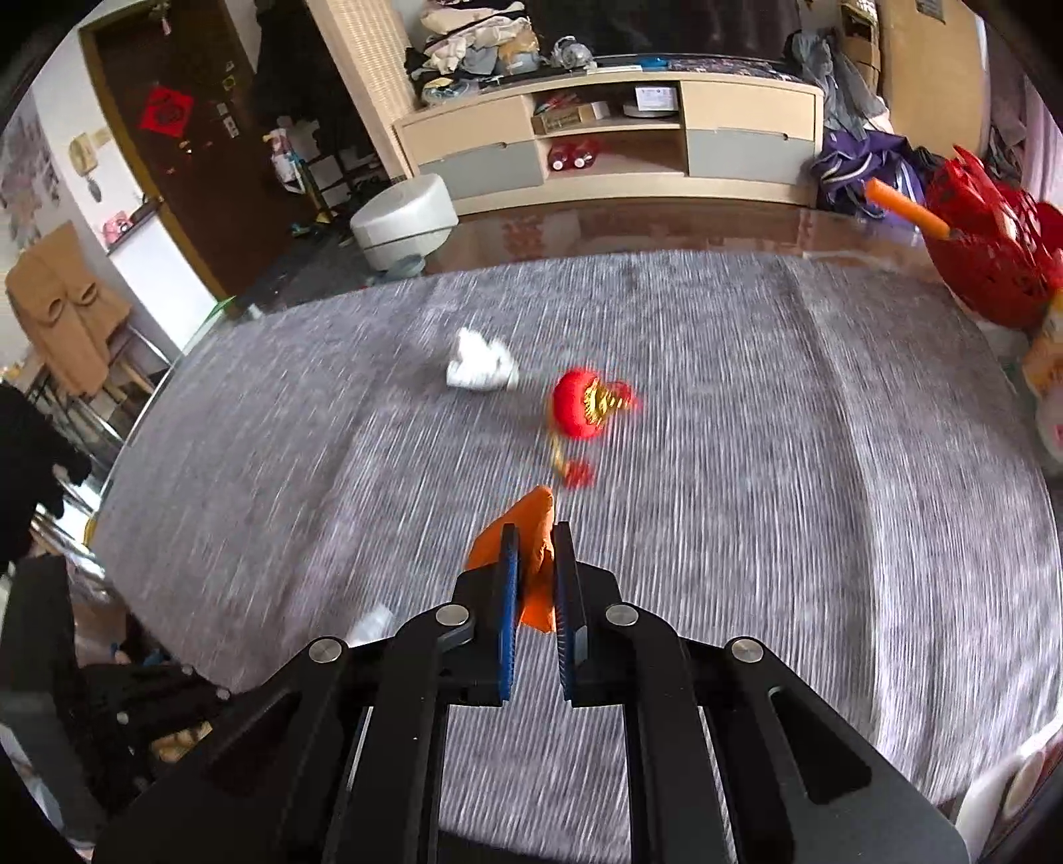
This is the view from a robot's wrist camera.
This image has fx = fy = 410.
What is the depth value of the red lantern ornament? The depth at the red lantern ornament is 210 millimeters.
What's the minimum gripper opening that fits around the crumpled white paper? The physical width of the crumpled white paper comes out to 44 millimeters.
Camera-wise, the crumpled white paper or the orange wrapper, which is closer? Weighing the crumpled white paper against the orange wrapper for camera distance, the nearer is the orange wrapper.
